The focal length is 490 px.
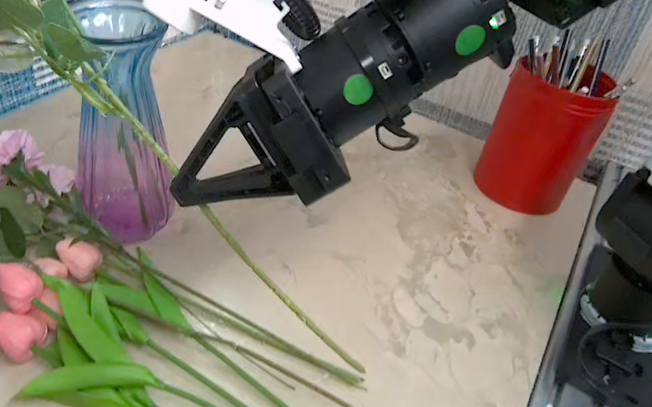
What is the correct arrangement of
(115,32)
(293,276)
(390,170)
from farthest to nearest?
(390,170) > (293,276) > (115,32)

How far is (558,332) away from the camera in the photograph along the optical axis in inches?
20.94

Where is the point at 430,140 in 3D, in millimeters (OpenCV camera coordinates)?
(145, -90, 763)

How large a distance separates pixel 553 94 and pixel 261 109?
0.422 m

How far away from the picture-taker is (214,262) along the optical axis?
515 mm

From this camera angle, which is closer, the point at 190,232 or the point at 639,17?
the point at 190,232

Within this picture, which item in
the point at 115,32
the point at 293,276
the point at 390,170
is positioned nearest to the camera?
the point at 115,32

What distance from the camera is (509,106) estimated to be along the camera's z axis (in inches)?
24.83

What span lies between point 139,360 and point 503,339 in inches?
13.27

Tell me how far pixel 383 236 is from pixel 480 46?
13.49 inches

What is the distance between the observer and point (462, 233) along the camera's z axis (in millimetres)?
618

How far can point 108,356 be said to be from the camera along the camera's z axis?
1.235 feet

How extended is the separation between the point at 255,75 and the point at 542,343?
390 millimetres

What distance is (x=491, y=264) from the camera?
23.07 inches

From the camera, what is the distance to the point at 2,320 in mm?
375

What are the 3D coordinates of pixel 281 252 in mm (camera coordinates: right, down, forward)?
(-54, 48, 542)

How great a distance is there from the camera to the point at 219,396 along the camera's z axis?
40.8 centimetres

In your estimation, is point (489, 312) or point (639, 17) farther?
point (639, 17)

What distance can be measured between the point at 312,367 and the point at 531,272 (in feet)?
0.908

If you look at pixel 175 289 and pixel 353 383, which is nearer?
pixel 353 383

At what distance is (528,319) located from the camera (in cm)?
53.5

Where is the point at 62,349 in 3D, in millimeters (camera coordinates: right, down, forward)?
(-217, 112, 381)

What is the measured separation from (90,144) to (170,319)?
7.09 inches
